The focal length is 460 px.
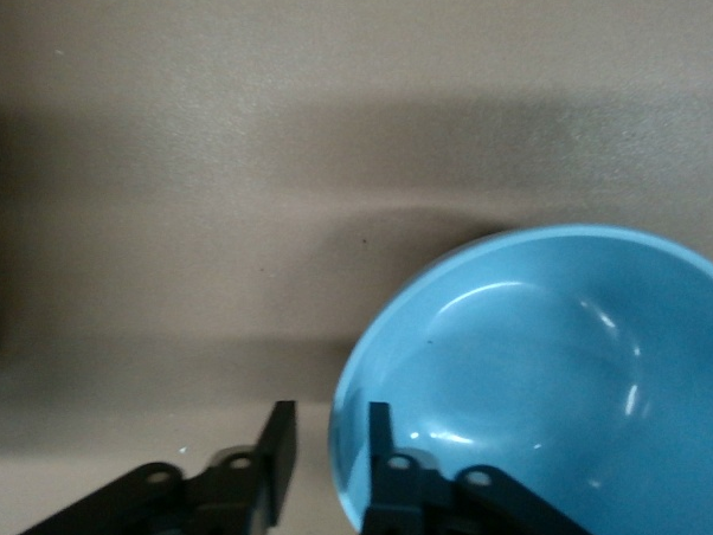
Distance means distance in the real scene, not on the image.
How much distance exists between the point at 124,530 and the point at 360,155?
0.423 ft

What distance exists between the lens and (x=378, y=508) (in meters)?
0.09

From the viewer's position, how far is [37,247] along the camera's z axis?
174mm

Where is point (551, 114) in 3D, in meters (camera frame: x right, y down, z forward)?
(0.069, -0.054, 0.161)

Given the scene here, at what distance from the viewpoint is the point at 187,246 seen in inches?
6.86

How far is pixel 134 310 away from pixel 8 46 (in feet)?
0.33

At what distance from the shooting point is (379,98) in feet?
0.53

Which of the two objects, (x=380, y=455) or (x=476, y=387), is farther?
(x=476, y=387)

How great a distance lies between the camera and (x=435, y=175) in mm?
167

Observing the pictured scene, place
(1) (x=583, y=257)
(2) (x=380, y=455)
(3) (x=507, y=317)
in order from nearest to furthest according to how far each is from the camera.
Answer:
(2) (x=380, y=455), (1) (x=583, y=257), (3) (x=507, y=317)

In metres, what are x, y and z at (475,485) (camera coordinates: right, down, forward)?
(0.028, 0.052, 0.107)

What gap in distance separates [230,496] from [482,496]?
0.191ft

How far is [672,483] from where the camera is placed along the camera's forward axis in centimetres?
15.4

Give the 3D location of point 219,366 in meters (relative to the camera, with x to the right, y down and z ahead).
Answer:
(-0.056, 0.041, 0.187)

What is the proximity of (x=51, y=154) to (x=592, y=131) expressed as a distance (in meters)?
0.19

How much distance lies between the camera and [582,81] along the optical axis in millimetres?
158

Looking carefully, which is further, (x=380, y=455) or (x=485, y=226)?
(x=485, y=226)

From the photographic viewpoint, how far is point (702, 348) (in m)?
0.15

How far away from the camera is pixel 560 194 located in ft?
0.55

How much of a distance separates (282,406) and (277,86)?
11.1 centimetres

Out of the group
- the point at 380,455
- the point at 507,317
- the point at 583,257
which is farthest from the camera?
the point at 507,317

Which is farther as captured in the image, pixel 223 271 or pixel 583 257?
pixel 223 271

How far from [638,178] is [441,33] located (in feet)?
0.29
